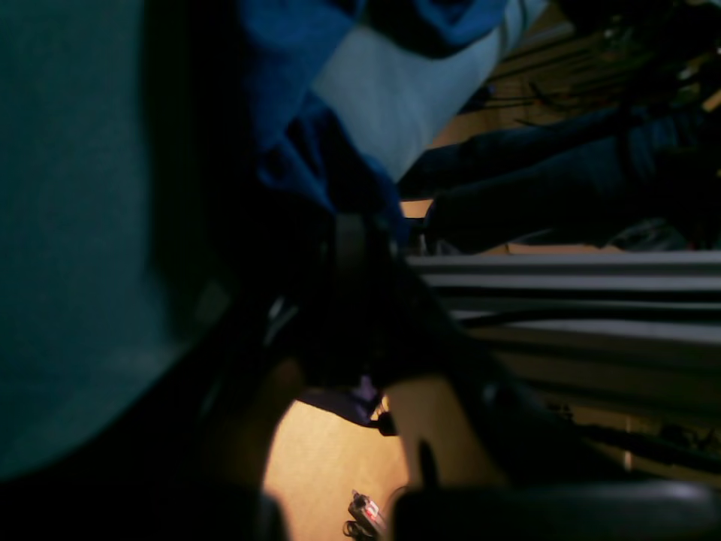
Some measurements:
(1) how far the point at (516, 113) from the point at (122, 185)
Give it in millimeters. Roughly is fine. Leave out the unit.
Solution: 1032
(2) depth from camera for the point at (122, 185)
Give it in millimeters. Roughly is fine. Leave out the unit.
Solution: 95
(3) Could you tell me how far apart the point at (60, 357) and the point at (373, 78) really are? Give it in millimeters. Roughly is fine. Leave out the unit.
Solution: 158
